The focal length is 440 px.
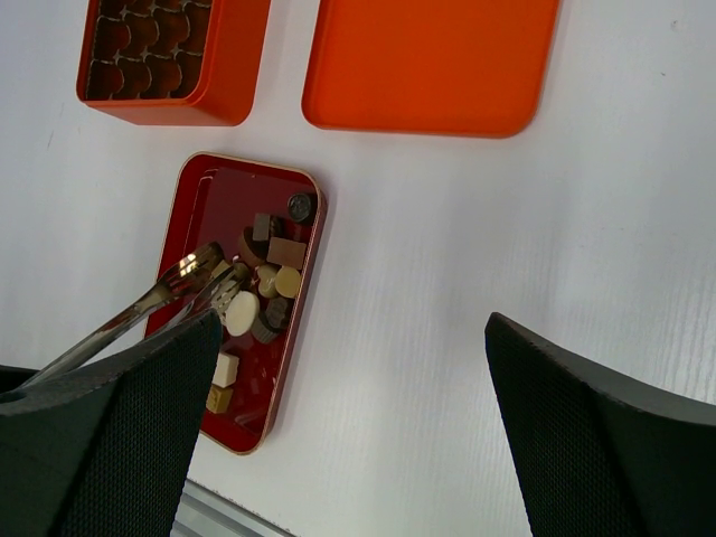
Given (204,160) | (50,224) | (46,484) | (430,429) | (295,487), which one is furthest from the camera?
(50,224)

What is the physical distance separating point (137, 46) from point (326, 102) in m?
0.203

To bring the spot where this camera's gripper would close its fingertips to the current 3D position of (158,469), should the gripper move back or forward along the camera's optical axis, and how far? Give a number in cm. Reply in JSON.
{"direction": "back", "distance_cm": 4.5}

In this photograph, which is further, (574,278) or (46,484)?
(574,278)

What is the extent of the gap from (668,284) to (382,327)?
18.0cm

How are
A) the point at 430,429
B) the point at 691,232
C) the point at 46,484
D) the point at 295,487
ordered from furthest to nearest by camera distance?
the point at 295,487
the point at 430,429
the point at 691,232
the point at 46,484

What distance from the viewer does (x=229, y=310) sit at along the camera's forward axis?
1.230 feet

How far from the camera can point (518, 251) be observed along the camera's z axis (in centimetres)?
28.2

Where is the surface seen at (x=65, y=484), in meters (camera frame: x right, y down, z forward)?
(-0.049, 0.036, 0.071)

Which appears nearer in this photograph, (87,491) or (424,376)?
(87,491)

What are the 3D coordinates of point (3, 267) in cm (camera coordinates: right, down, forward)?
(-49.2, 0.0, 59.9)

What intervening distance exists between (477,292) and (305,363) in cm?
14.9

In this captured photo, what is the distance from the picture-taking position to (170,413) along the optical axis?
0.111 meters

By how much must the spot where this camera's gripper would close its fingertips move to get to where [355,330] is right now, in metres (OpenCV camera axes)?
(-0.001, 0.030, 0.185)

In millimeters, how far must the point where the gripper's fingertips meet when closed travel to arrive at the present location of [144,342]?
65

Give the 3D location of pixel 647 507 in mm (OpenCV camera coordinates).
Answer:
(45, 38, 68)

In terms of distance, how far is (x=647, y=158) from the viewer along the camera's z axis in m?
0.251

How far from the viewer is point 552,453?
0.099m

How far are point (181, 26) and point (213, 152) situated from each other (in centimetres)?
11.0

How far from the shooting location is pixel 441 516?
0.970 feet

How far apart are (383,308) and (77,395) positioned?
257 mm

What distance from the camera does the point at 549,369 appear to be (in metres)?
0.100

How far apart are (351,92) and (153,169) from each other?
241 mm

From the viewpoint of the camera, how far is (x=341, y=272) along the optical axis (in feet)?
1.125

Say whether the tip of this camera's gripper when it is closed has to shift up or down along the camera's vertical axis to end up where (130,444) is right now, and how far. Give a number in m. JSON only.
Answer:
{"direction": "down", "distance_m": 0.019}

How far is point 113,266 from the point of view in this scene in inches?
18.99

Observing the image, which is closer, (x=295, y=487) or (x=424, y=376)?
(x=424, y=376)
